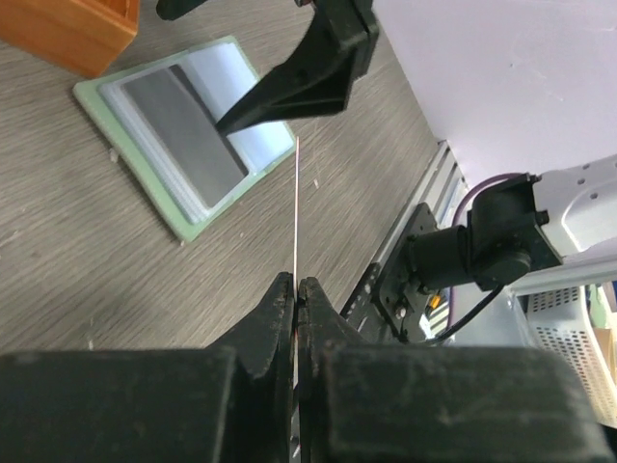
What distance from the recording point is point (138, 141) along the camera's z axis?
23.8cm

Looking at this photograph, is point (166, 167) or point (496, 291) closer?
point (166, 167)

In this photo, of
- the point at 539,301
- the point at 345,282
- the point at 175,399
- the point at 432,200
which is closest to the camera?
the point at 175,399

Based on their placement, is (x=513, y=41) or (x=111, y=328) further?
(x=513, y=41)

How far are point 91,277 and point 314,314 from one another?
0.490ft

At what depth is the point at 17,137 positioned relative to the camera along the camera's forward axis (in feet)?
0.637

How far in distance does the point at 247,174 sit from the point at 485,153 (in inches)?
20.55

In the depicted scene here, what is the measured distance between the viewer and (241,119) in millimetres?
242

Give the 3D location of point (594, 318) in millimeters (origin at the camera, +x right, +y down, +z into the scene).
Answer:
(575, 176, 838)

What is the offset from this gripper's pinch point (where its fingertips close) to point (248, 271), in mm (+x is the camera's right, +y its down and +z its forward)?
(-36, 9, 135)

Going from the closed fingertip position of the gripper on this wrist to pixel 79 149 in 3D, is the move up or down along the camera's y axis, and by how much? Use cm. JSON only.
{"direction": "up", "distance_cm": 6.2}

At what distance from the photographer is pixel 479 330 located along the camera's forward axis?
58.7 cm

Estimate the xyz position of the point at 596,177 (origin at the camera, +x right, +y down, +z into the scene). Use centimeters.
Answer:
(23.3, -4.3, 33.9)

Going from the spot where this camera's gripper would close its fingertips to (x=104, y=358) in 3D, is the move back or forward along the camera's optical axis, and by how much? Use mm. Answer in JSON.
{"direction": "back", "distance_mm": 116}

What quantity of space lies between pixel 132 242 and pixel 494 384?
0.223 m

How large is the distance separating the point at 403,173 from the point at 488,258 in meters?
0.185

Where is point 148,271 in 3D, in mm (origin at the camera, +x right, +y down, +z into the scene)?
(-88, 22, 228)

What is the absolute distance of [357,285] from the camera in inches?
15.48

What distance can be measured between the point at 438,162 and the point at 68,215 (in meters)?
0.548

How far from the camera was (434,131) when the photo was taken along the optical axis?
70.1 centimetres

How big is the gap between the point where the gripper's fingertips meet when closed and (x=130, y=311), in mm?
111

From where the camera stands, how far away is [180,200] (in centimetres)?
24.6

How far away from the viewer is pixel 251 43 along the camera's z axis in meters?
0.356

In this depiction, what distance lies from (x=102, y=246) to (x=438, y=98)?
596mm

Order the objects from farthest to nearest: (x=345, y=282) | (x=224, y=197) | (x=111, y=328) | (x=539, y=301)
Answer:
(x=539, y=301), (x=345, y=282), (x=224, y=197), (x=111, y=328)

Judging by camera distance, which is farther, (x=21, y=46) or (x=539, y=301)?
(x=539, y=301)

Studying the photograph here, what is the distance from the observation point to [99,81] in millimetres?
233
